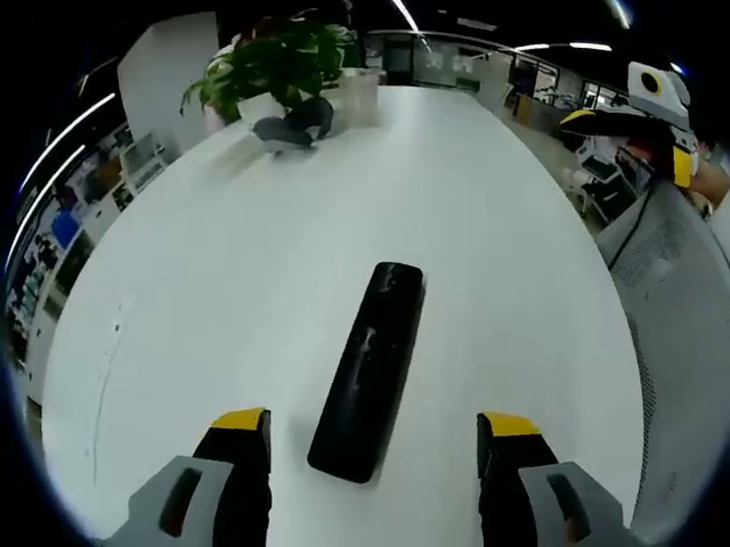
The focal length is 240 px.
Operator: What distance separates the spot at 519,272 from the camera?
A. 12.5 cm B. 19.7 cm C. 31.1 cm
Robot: B
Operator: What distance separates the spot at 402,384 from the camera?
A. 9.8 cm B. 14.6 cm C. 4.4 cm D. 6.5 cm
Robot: B
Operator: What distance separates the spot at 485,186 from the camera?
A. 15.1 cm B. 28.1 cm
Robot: B
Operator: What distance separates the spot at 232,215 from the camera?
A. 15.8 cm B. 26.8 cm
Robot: B
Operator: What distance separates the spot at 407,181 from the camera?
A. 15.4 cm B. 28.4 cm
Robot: B
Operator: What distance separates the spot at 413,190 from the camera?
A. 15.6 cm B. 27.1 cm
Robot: B
